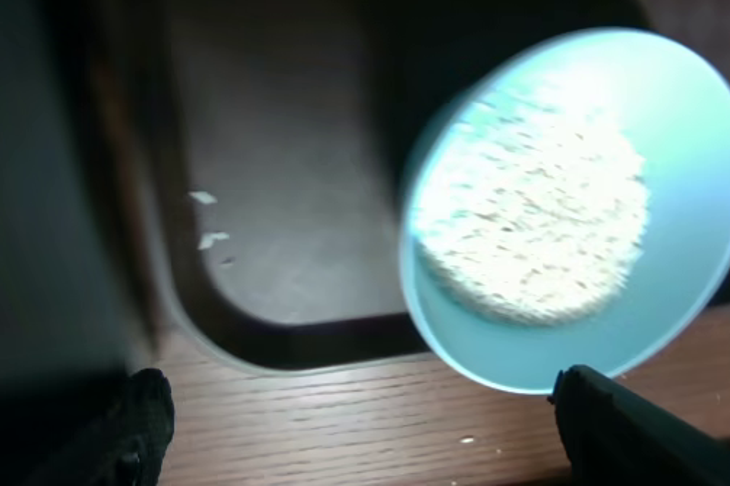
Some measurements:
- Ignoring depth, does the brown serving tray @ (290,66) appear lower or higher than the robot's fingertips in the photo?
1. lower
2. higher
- 2. higher
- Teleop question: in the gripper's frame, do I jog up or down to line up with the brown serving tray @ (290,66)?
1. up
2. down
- 1. up
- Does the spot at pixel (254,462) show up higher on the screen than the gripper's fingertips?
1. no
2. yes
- 1. no
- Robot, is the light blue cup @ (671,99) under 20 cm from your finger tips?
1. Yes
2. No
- 1. Yes
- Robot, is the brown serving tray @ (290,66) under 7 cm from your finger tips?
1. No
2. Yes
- 1. No
